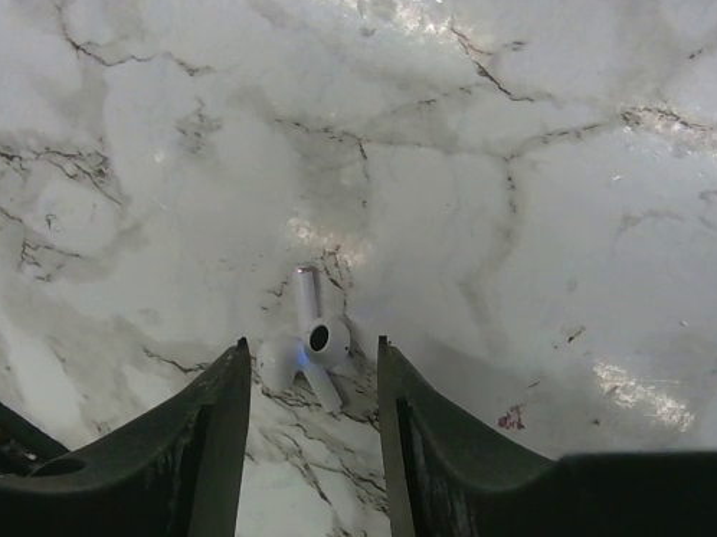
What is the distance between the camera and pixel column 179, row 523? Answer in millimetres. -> I'd say 78 millimetres.
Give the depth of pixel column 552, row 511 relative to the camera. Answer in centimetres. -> It's 3.7 centimetres away.
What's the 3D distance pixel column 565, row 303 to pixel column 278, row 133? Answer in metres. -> Approximately 0.096 metres.
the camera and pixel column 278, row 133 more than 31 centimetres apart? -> No
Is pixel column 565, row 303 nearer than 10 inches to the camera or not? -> Yes
